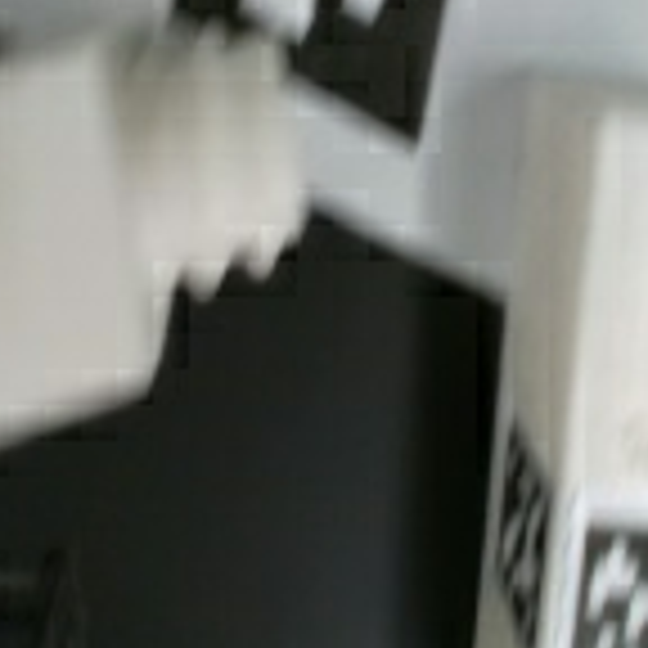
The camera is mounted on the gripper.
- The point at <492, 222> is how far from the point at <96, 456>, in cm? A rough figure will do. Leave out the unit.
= 8
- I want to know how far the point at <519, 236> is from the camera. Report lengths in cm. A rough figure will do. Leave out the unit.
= 14
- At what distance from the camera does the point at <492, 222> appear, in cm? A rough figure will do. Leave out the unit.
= 14
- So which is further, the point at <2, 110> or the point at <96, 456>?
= point at <96, 456>
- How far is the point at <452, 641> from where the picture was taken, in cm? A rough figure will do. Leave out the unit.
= 15
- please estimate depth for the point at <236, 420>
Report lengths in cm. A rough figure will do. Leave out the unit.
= 14
